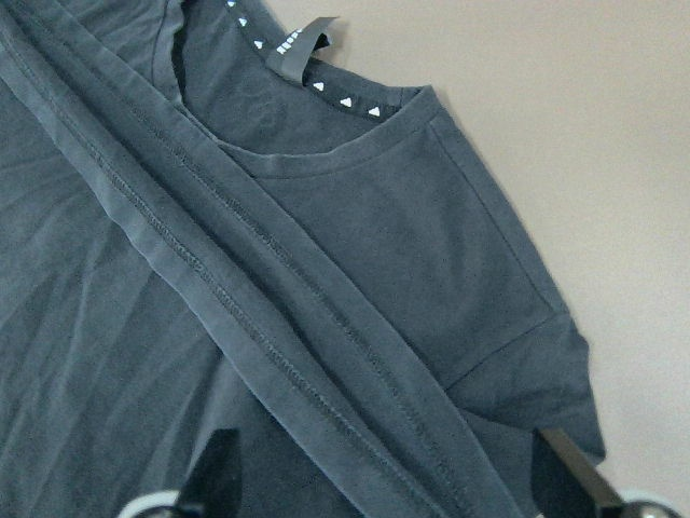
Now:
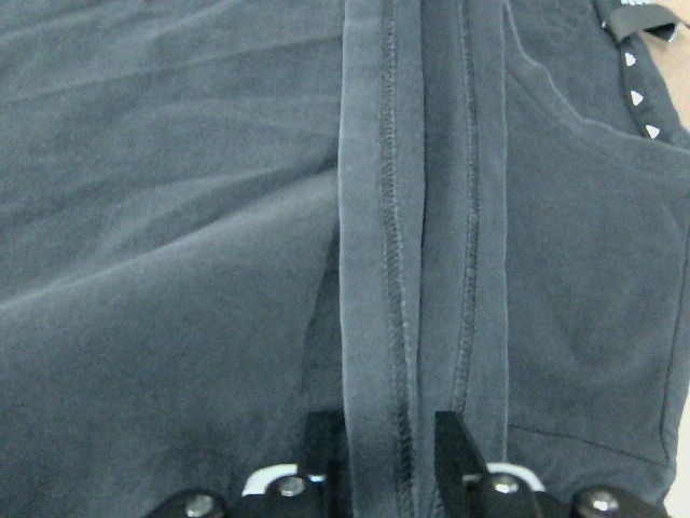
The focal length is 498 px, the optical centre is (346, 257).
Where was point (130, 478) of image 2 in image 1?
out of view
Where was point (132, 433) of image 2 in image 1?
out of view
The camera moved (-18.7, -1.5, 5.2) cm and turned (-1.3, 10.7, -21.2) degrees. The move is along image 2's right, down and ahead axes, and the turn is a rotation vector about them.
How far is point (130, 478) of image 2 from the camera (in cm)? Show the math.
In image 1: out of view, so can't triangulate
Depth: about 15.2 cm
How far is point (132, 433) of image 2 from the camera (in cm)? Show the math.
In image 1: out of view, so can't triangulate
Depth: about 15.4 cm
